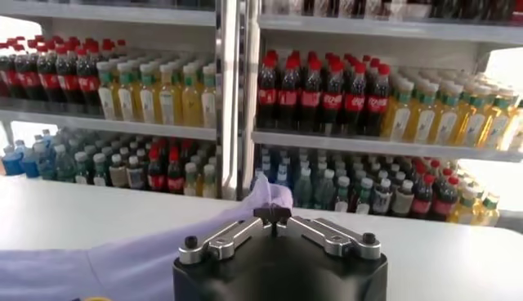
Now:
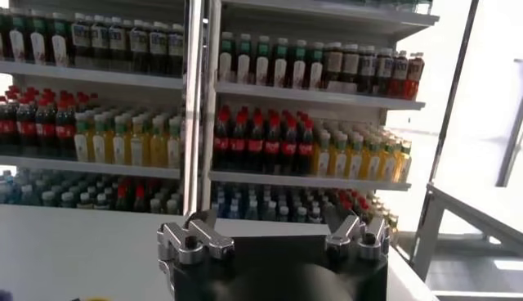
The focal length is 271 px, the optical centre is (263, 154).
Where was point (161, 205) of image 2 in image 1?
[197, 170]
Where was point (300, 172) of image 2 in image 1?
[367, 133]
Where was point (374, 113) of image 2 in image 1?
[470, 54]
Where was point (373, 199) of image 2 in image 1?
[460, 172]
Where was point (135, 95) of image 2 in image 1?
[166, 41]
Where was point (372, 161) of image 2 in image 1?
[472, 121]
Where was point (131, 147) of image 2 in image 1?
[161, 102]
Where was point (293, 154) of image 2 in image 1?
[361, 110]
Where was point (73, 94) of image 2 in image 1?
[99, 41]
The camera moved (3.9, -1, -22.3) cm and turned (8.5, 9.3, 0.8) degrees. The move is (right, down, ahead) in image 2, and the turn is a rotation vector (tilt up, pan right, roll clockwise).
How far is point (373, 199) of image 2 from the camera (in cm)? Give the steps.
In image 1: (460, 172)
Lens distortion: small
Corrected for the turn = (460, 172) rotated by (-8.5, -9.3, -0.8) degrees = (403, 207)
Parallax in x = 403 - 373 = 30 px
Pixels from centre = 403 - 263 = 140 px
Depth = (focal length · move right - pixels from centre · move ahead) / parallax = (271 · 3.9 - 140 · (-22.3)) / 30 = (1056.9 - (-3122)) / 30 = 4178.9 / 30 = 139.3 cm
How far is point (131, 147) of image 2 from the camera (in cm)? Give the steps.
In image 1: (161, 102)
Lens distortion: small
Corrected for the turn = (161, 102) rotated by (-8.5, -9.3, -0.8) degrees = (109, 142)
Parallax in x = 109 - 131 = -22 px
Pixels from centre = 109 - 263 = -154 px
Depth = (focal length · move right - pixels from centre · move ahead) / parallax = (271 · 3.9 - (-154) · (-22.3)) / (-22) = (1056.9 - 3434.2) / (-22) = -2377.3 / (-22) = 108.1 cm
